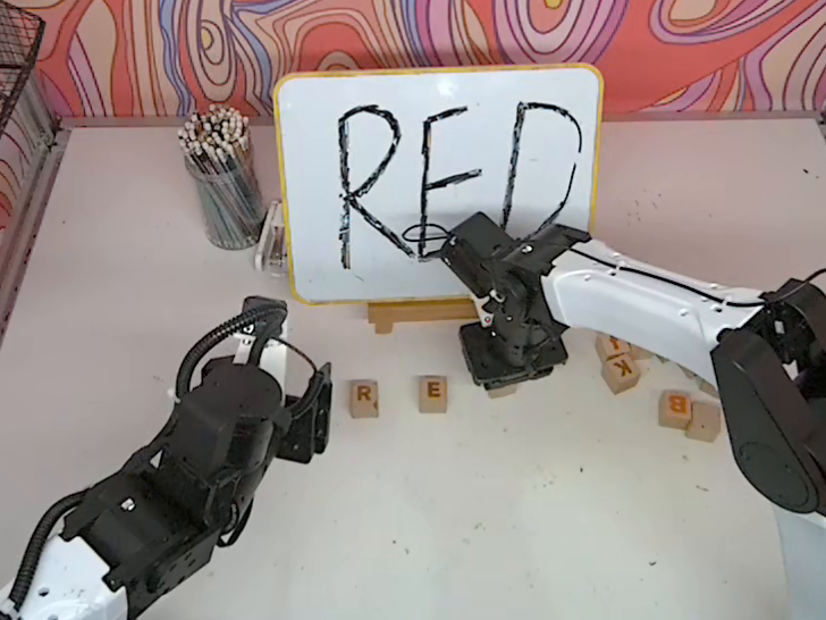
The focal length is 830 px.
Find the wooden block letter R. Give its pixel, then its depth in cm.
(364, 399), 91.8 cm
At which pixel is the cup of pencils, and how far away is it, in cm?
(217, 145), 94.7 cm
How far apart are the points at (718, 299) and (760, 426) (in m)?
0.09
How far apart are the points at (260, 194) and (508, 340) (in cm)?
41.1
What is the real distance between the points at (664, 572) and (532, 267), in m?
0.38
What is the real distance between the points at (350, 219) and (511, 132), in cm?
20.2
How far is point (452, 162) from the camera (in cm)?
90.0
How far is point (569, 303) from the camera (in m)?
0.67
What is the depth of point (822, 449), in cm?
52.5
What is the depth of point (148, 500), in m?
0.58
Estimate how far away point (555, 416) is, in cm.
93.4
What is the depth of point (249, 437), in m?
0.58
